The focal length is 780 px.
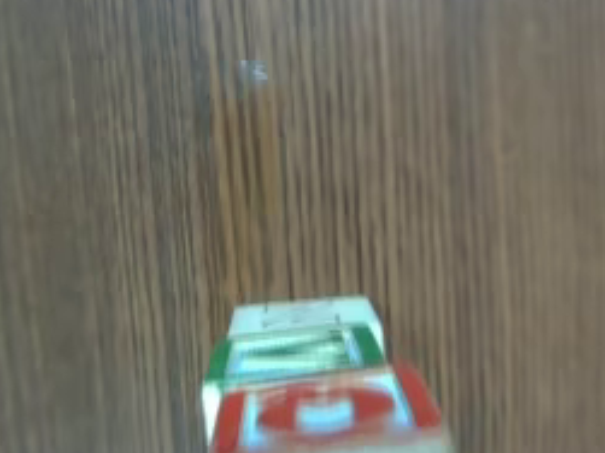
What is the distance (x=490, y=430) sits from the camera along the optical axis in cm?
18.7

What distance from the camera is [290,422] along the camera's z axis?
4.13 inches

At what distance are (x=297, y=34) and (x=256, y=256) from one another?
5.0 centimetres

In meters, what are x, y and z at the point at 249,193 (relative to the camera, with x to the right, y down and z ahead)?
(-0.013, -0.007, 0.179)

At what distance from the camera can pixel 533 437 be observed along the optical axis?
0.19 m

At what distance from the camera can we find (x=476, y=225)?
181mm

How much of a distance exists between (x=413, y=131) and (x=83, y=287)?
8.4 cm

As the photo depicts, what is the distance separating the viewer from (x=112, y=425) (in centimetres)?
18.5

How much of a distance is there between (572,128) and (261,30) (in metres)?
0.07

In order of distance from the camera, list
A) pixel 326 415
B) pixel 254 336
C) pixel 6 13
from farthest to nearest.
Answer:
pixel 6 13, pixel 254 336, pixel 326 415

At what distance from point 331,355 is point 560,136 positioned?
0.261 ft

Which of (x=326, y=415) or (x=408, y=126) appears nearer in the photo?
(x=326, y=415)

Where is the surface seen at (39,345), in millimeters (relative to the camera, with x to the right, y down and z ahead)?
(-64, 29, 182)

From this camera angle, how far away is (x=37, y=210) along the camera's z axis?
17.8 centimetres

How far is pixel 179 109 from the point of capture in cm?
17.7

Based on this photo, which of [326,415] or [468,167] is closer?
[326,415]

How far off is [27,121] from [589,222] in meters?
0.13

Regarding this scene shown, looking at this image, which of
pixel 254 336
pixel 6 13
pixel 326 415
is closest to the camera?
pixel 326 415

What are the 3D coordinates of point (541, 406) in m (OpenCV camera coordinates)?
(0.054, 0.041, 0.186)

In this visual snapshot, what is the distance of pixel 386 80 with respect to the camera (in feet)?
0.58

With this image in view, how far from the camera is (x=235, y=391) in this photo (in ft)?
0.40

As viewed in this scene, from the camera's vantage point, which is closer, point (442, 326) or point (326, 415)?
point (326, 415)

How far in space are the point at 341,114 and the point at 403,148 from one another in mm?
16
